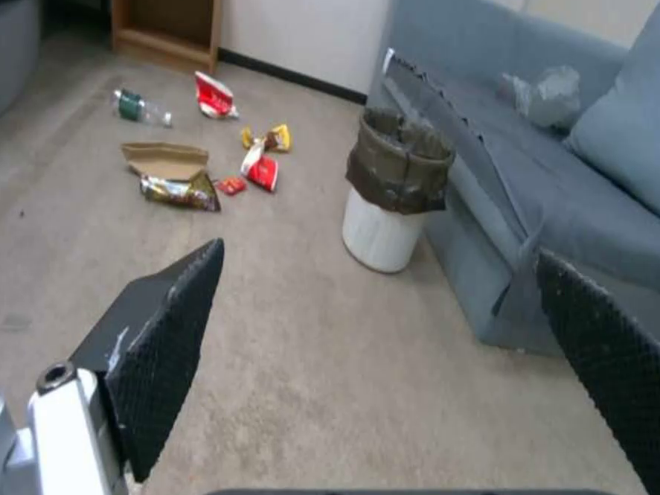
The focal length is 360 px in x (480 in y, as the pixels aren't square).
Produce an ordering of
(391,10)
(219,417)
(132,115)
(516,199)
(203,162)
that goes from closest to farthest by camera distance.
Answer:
(219,417) < (516,199) < (203,162) < (132,115) < (391,10)

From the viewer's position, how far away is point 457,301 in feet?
3.205

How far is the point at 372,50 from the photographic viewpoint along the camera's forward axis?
1.973 meters

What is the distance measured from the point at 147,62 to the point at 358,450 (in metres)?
1.514

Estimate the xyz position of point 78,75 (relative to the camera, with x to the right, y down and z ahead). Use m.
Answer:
(-0.872, -0.447, 1.253)

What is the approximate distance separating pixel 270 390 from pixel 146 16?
164.0 centimetres

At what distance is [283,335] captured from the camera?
711mm

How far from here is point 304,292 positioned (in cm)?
81.9

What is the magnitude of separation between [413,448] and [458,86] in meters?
1.199

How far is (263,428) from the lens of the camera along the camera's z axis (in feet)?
1.851

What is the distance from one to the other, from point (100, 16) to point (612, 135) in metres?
2.111

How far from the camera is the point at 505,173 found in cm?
82.3

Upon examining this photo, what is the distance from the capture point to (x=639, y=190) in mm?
1017

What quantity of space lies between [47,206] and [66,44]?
3.092 ft

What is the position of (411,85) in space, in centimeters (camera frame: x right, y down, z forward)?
(30.8, -46.3, 138.4)

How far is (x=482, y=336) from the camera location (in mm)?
869

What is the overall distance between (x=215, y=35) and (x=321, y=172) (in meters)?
0.770

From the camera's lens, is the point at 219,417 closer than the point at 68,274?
Yes

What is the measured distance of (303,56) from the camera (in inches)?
76.65

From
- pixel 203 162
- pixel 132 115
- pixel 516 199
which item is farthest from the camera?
pixel 132 115

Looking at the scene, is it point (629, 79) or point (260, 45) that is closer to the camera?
point (629, 79)

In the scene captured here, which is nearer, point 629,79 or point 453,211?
point 453,211

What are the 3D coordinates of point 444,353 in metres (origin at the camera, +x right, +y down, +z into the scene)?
(0.254, 0.177, 0.810)
